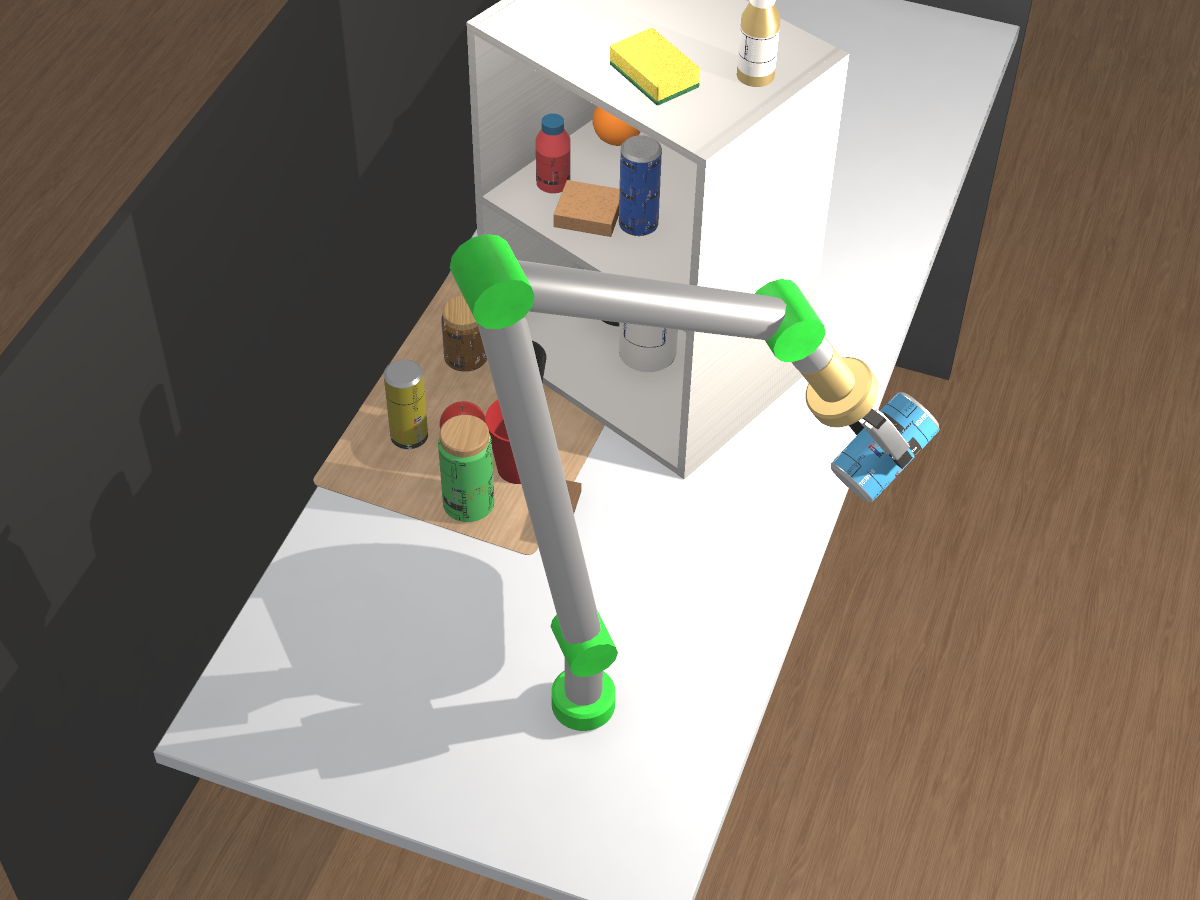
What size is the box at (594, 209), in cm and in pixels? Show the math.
Physical span ≈ 8.2 cm
Endpoints: (558, 203), (618, 213)
Span in the image = √((618 - 558)² + (213 - 203)²) = 61 px
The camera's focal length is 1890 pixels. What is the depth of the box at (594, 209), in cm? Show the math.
Depth = focal length · physical span / span in the image = 1890 · 8.2 / 61 = 254.1 cm
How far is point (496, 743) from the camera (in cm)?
233.4
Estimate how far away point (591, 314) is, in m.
1.83
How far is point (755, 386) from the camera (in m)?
2.64
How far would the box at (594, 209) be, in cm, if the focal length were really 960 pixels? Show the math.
Depth = focal length · physical span / span in the image = 960 · 8.2 / 61 = 129.0 cm
